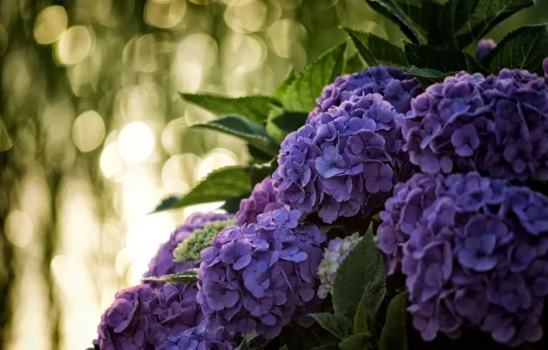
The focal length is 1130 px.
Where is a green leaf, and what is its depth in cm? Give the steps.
Location: (214, 188)
Endpoints: (151, 213), (250, 175)
Span in pixels = √((250 − 151)² + (213 − 175)²) = 106 px
Actual span ≈ 12.7 cm
Distance from the camera = focal length × actual span / span in pixels = 1130 × 12.7 / 106 = 135.4 cm
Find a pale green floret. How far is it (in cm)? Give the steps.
Location: (199, 240)
Endpoints: (175, 260), (234, 219)
Span in pixels = √((234 − 175)² + (260 − 219)²) = 72 px
Actual span ≈ 7.7 cm
Distance from the camera = focal length × actual span / span in pixels = 1130 × 7.7 / 72 = 120.8 cm
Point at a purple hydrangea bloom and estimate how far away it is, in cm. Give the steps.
Location: (342, 160)
Endpoints: (279, 201), (403, 118)
Span in pixels = √((403 − 279)² + (201 − 118)²) = 149 px
Actual span ≈ 13.4 cm
Distance from the camera = focal length × actual span / span in pixels = 1130 × 13.4 / 149 = 101.6 cm
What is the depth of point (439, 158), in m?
0.96
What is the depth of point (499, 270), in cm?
89.4
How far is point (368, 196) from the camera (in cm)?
102.0
